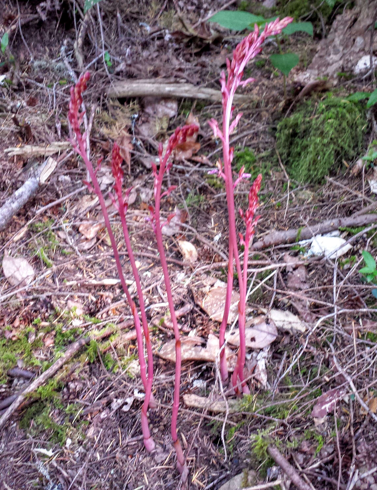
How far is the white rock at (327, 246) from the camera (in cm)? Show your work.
Opposite edges: (313, 240), (351, 247)
True span ≈ 23.7 cm
Span in the image = √((351 - 313)² + (247 - 240)²) = 39 px
Focal length ≈ 340 px
Depth = focal length · true span / span in the image = 340 · 23.7 / 39 = 206.6 cm
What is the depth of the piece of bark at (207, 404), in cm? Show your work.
Opposite edges: (183, 399), (238, 407)
True span ≈ 26.5 cm
Span in the image = √((238 - 183)² + (407 - 399)²) = 56 px
Depth = focal length · true span / span in the image = 340 · 26.5 / 56 = 160.9 cm
